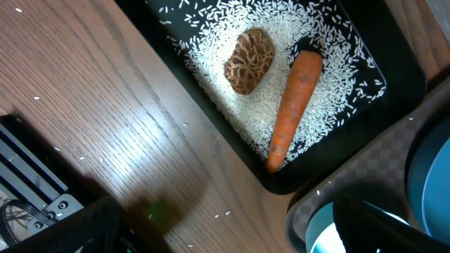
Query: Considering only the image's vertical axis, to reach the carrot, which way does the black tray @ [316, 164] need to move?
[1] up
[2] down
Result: [1] up
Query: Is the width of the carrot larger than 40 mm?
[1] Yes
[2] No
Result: [2] No
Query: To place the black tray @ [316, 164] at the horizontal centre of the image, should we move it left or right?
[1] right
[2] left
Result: [2] left
